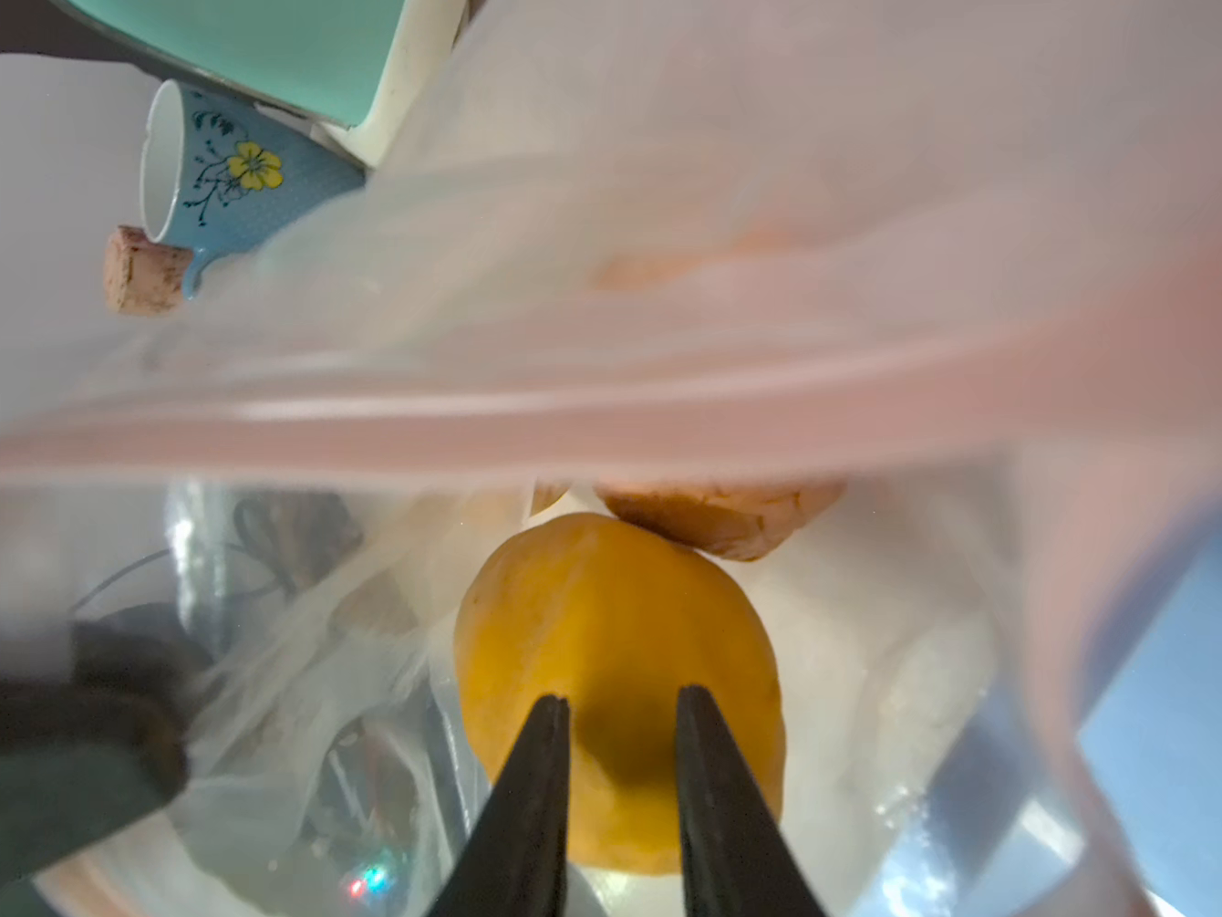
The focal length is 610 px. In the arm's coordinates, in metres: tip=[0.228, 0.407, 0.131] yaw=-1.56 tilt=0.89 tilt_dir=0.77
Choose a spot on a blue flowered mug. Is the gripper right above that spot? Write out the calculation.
Blue flowered mug: at (233, 173)
Where the gripper would land: (645, 719)
Gap right in the image: about -0.291 m
Gap up in the image: about 0.179 m
Image right, in the arm's axes = (cos(yaw), sin(yaw)) = (cos(-1.56), sin(-1.56)) = (0.011, -1.000)
Image up, in the arm's axes = (-sin(yaw), cos(yaw)) = (1.000, 0.011)
Move = gap right * image right + gap up * image up = -0.291 * (0.011, -1.000) + 0.179 * (1.000, 0.011) = (0.176, 0.293) m
Target = tip + move = (0.228, 0.407) + (0.176, 0.293) = (0.404, 0.700) m
Distance to move = sqrt(0.176^2 + 0.293^2) = 0.342 m
Lined up (within 0.02 m)? 0.342 >= 0.02, so no
